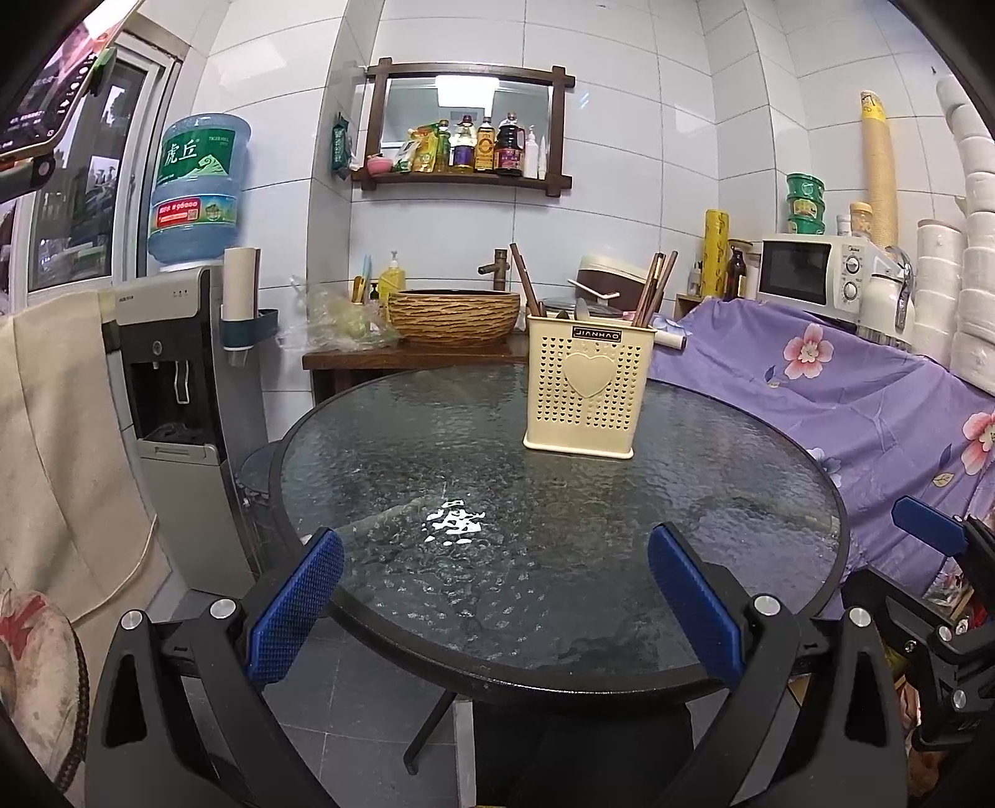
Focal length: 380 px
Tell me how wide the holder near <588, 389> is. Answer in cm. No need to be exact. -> 13 centimeters
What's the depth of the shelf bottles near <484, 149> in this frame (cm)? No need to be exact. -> 106 centimeters
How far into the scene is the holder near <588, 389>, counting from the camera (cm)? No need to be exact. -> 41 centimeters
